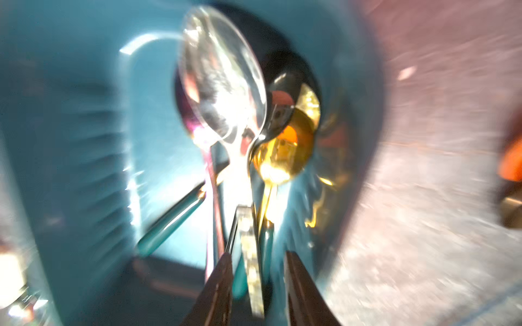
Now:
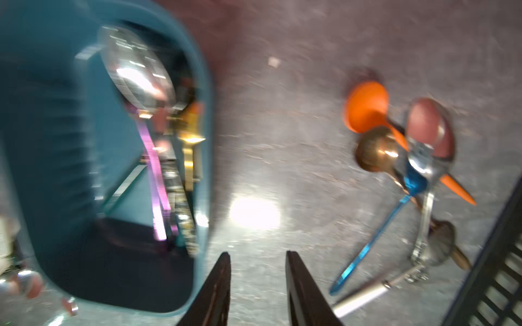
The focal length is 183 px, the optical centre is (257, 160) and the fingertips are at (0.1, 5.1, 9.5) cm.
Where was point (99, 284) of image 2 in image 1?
out of view
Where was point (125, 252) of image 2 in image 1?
[169, 300]
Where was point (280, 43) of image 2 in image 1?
[424, 49]
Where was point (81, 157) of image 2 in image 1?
[117, 185]
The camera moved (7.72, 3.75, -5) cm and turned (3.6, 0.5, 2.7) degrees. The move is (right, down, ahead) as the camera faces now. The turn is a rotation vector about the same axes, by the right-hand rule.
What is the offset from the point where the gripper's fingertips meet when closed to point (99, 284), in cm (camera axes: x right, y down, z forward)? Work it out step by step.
Match in image 1: out of view, so can't triangulate
Depth ≈ 19.0 cm
Right of the camera ≈ -16.5 cm
Down from the camera ≈ 12.1 cm
Offset = (right, down, depth) - fingertips = (-16.5, 12.1, 19.0) - (0.1, 5.1, 9.5) = (-16.6, 7.0, 9.5) cm
Would closing now pinch that exact spot? no
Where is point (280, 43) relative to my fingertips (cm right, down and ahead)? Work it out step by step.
Match in image 1: (424, 49)
Lens distortion: small
With the camera's turn undone = (424, 49) rotated by (-3.6, -0.5, -2.7) degrees = (410, 58)
Shift in x = 410 - 280 = 130 px
Pixels from centre = 410 - 257 = 153 px
Depth = (focal length × move right - pixels from centre × move ahead) / shift = (183 × 7.72 - 153 × (-5)) / 130 = (1412.76 - (-765)) / 130 = 2177.76 / 130 = 16.8 cm
Right of the camera ≈ 2.1 cm
Down from the camera ≈ -9.9 cm
Offset = (right, down, depth) - fingertips = (2.1, -9.9, 16.8) - (0.1, 5.1, 9.5) = (2.0, -15.0, 7.3) cm
Would closing now pinch that exact spot? no
